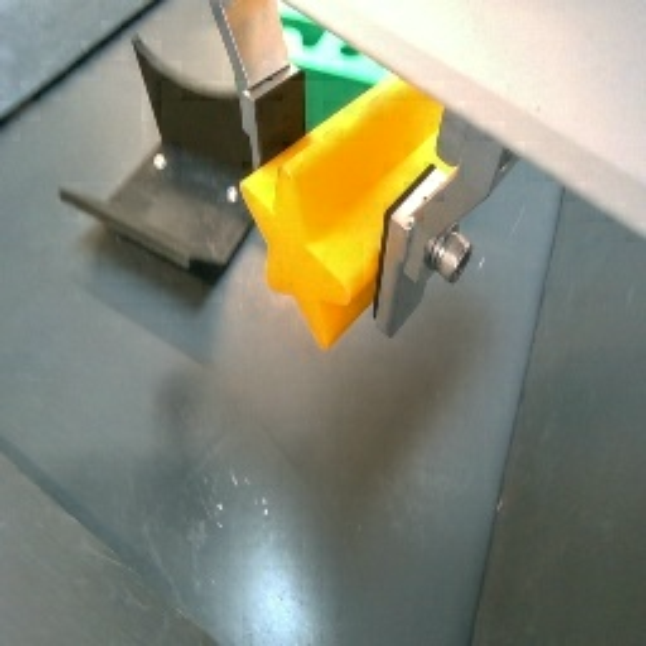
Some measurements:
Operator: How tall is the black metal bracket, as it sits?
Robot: 0.058 m
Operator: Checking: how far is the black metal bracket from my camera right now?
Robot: 0.314 m
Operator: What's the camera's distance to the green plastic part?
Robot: 0.315 m
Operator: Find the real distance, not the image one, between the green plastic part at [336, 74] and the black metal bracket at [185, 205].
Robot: 0.145 m
